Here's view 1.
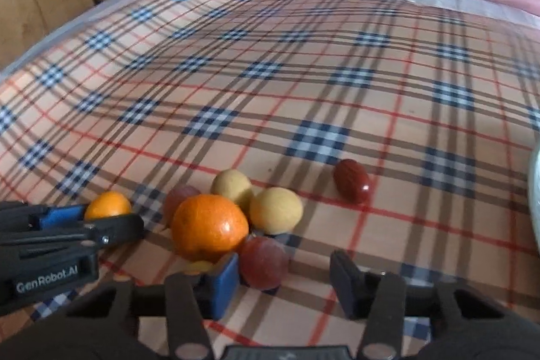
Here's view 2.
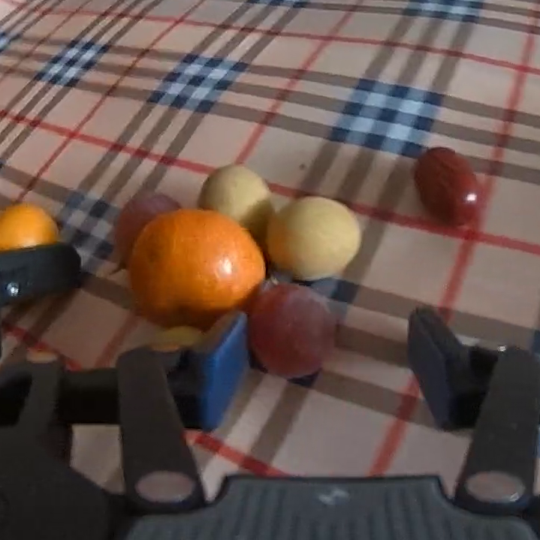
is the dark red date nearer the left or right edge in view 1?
Right.
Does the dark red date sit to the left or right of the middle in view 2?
Right.
